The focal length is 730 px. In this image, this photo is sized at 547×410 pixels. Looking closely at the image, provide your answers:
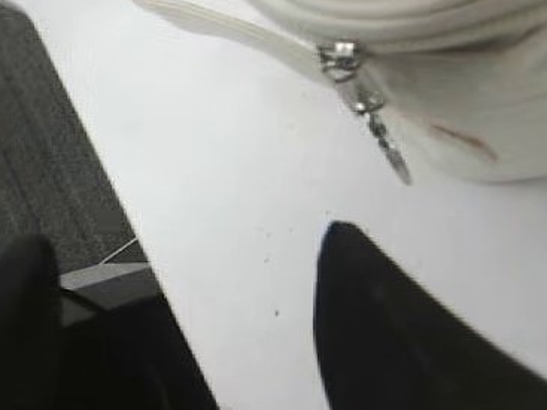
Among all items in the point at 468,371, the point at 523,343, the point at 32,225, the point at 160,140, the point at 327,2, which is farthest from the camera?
the point at 32,225

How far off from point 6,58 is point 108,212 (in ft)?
1.26

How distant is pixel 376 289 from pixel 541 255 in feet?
0.51

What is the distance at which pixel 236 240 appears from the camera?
27.6 cm

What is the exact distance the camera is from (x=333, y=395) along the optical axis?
0.12 m

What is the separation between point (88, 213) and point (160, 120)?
3.050ft

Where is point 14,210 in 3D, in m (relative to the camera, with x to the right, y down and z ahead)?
(-0.451, 0.012, 1.245)

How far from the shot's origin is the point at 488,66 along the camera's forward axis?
0.487 ft

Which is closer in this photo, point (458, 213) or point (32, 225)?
point (458, 213)

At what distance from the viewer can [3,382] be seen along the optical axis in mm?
90

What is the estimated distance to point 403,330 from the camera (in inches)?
3.52

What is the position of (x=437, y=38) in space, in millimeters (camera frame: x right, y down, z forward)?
(28, -29, 129)

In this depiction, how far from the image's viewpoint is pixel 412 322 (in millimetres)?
92

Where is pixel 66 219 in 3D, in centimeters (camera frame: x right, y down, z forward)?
(-34.6, 2.6, 120.4)

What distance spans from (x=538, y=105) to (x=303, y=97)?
0.384 feet

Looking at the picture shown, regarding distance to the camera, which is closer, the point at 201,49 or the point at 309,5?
the point at 309,5

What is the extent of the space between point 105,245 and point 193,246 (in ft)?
3.03

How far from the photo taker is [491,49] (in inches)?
5.63

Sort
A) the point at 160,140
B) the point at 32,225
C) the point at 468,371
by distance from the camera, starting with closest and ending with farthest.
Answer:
the point at 468,371, the point at 160,140, the point at 32,225

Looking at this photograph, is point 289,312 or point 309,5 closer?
point 309,5

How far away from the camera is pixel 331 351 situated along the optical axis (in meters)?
0.12

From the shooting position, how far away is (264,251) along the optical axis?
27.1cm

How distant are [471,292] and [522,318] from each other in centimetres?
1.6
